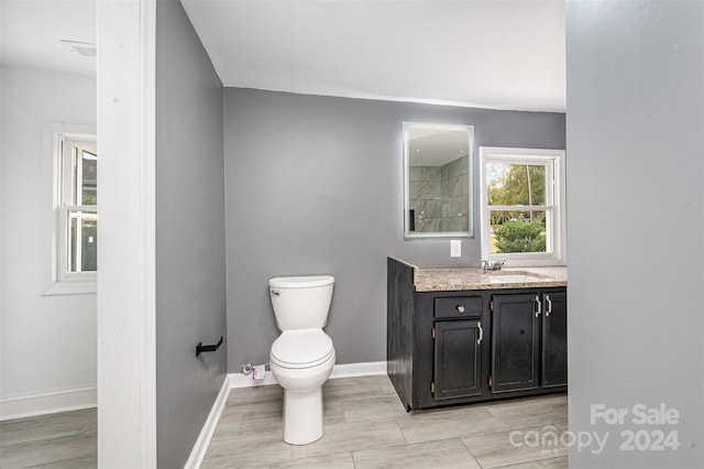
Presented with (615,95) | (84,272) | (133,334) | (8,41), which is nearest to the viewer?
(615,95)

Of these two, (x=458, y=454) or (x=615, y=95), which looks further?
(x=458, y=454)

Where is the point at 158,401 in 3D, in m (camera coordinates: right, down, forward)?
(-0.74, 0.64, 1.08)

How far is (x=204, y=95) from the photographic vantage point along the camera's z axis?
1670 mm

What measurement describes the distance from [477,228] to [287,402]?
202 centimetres

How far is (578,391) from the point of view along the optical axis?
0.80 meters

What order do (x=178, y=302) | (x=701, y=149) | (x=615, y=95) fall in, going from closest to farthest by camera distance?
(x=701, y=149) < (x=615, y=95) < (x=178, y=302)

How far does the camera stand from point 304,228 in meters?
2.24

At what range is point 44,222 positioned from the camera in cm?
182

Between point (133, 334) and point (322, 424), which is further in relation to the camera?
point (322, 424)

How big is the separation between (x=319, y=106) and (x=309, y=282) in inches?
55.2

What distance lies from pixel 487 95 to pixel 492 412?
2362 millimetres

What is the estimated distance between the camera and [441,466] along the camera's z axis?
4.62ft

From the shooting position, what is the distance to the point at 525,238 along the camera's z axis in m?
2.65

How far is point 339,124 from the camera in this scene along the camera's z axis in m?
2.28

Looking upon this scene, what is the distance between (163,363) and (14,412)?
1.64m

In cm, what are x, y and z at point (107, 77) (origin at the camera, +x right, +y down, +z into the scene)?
(-83, -53, 95)

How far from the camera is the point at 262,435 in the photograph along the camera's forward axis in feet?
5.34

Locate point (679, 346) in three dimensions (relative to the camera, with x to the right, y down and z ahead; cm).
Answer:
(65, 22, 56)

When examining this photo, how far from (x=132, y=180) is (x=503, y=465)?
2.10 metres

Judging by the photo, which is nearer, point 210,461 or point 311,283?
point 210,461

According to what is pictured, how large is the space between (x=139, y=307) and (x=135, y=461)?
1.75 ft

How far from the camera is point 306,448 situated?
5.01ft
